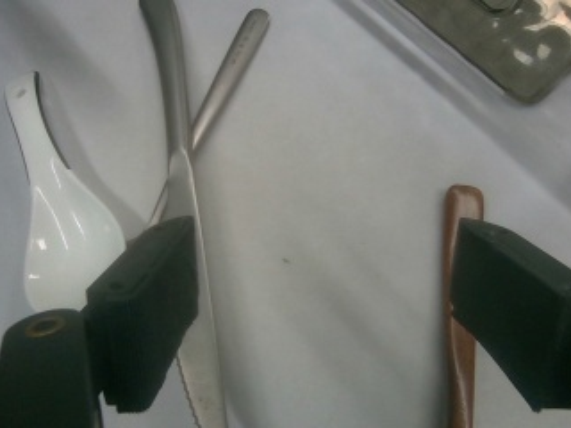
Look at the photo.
Q1. The surface at (389, 122) — depth, in cm? Tell me briefly.
A1. About 18.6cm from the camera.

Q2. In this picture, how far from the camera is the knife blade seen at (179, 168), in cm? Tell me briefly.
A2. The knife blade seen at (179, 168) sits about 17.7cm away.

Q3. Compare the depth of the surface at (546, 90) and the brown wooden stick seen at (463, 366). Which is farther? Tell me briefly.
A3. The surface at (546, 90) sits farther back.

Q4. Tell me how far into the scene the surface at (273, 145) sits, measured from the camera. I need it in cm. Tell me briefly.
A4. It's roughly 18.4cm from the lens.

Q5. What's the depth of the surface at (172, 68) in this frame, in cm? Tell me briefly.
A5. Around 19.5cm.

Q6. Estimate depth: the surface at (52, 288). I need it in cm. Tell me briefly.
A6. 14.9cm from the camera.

Q7. Check: the surface at (482, 193) nearer than 10cm to camera? Return a boolean.
A7. false

Q8. What distance separates the surface at (88, 170) from the camera, in cm? Tell me briefly.
A8. Maybe 18.4cm.

